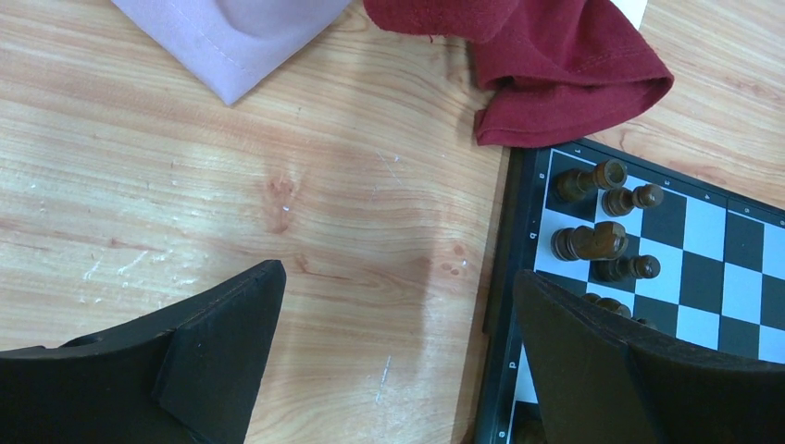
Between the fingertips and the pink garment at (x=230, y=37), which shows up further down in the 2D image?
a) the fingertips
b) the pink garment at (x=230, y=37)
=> a) the fingertips
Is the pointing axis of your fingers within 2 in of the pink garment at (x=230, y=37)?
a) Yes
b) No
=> b) No
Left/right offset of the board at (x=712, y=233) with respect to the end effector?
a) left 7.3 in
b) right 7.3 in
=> b) right 7.3 in
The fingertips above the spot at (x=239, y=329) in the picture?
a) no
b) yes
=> b) yes
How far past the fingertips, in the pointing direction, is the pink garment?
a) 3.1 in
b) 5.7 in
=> a) 3.1 in
